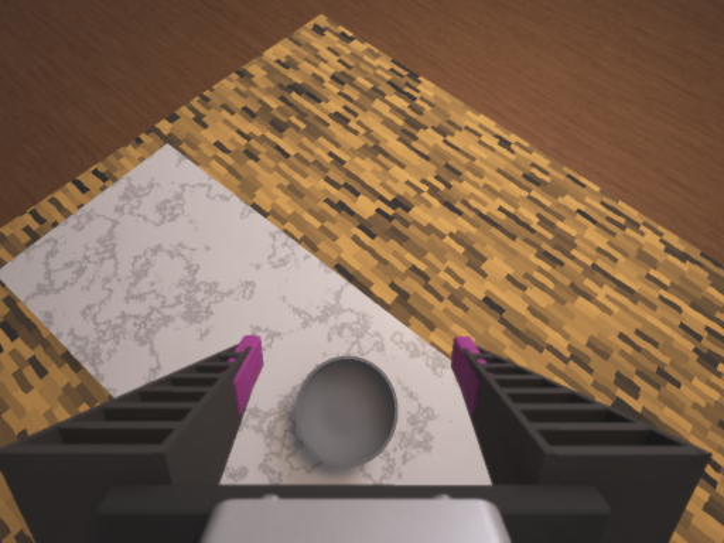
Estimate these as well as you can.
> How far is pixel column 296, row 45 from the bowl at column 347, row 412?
53 centimeters
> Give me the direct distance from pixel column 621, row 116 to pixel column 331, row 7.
159 centimeters
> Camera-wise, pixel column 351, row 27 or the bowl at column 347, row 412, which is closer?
the bowl at column 347, row 412
